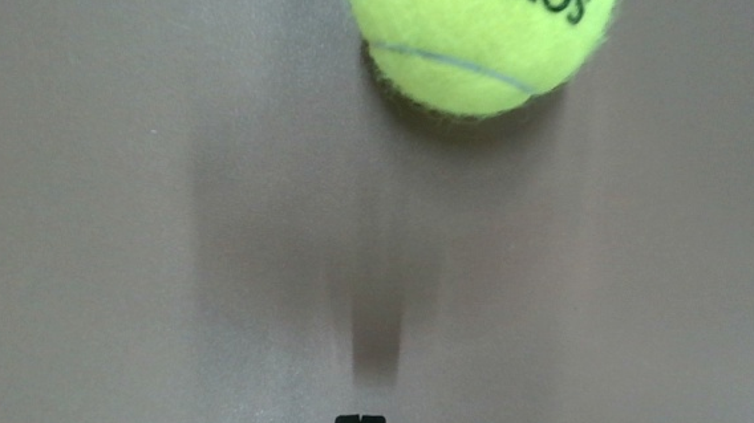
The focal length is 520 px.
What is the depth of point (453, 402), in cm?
18.8
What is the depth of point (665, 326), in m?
0.190
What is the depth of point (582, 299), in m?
0.185
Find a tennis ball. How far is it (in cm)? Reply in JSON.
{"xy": [478, 20], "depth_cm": 11.3}
